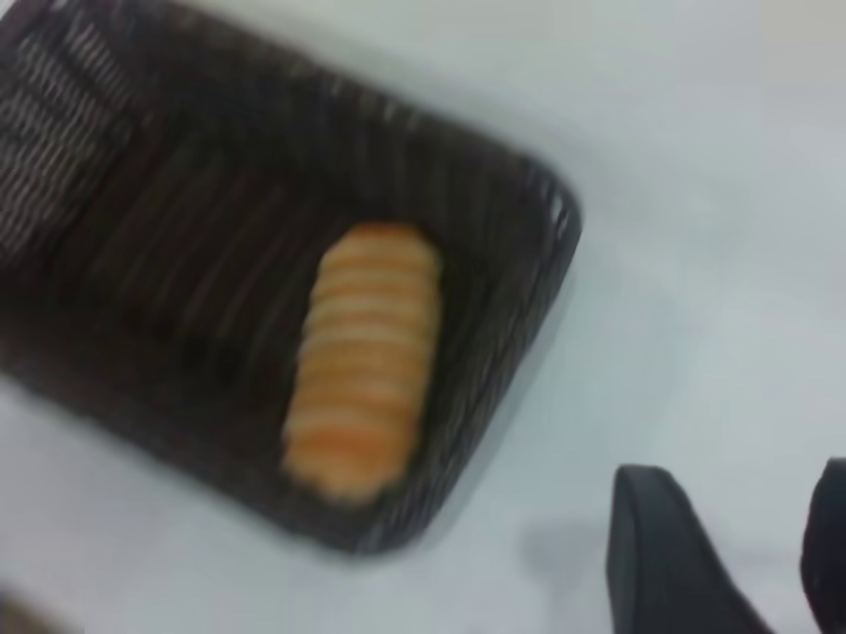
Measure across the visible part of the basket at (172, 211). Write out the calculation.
Actual span ≈ 18.6 cm
Edges: (147, 451), (320, 65)
Span in the image = sqrt((320 - 147)^2 + (451 - 65)^2) = 423 px
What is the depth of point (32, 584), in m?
0.424
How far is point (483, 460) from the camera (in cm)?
41.7
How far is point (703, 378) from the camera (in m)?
0.417
